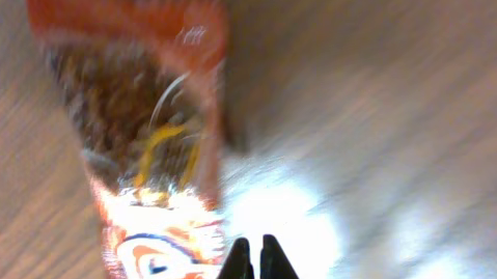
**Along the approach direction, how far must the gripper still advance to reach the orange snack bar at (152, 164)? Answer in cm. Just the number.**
1.5

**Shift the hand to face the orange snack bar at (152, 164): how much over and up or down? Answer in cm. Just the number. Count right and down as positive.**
-2.8, -2.4

